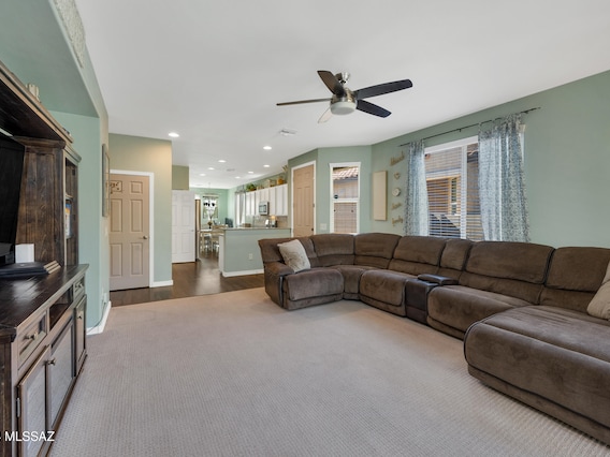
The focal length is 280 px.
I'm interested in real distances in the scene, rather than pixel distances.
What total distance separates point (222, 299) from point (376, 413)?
307 cm

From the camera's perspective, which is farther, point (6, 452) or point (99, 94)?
point (99, 94)

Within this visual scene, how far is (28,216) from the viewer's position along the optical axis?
206 cm

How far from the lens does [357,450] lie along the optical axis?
153 centimetres

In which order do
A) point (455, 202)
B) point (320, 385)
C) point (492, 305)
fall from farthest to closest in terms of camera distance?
point (455, 202) > point (492, 305) > point (320, 385)

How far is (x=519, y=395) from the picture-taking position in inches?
75.4

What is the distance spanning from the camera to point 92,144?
303cm

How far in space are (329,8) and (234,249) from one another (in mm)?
4960

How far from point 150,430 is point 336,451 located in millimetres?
1090

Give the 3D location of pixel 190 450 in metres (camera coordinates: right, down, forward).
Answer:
(-0.62, 1.20, 1.53)

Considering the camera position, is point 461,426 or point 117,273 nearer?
point 461,426

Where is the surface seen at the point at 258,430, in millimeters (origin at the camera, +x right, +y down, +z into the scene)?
(-276, 1196, 1668)

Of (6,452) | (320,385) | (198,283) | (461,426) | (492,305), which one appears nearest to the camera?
(6,452)

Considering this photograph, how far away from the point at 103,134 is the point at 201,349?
109 inches

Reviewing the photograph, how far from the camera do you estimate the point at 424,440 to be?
5.24 feet

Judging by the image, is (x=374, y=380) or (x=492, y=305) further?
(x=492, y=305)

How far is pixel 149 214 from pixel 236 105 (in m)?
2.75

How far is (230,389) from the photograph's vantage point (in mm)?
2072

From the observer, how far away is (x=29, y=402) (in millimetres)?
1240

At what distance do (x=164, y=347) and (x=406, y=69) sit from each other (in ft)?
11.8

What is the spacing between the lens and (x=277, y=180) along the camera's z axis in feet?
27.7

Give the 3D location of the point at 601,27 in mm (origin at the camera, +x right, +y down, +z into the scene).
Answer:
(2275, -1543, 2154)

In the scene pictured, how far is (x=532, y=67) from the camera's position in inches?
107
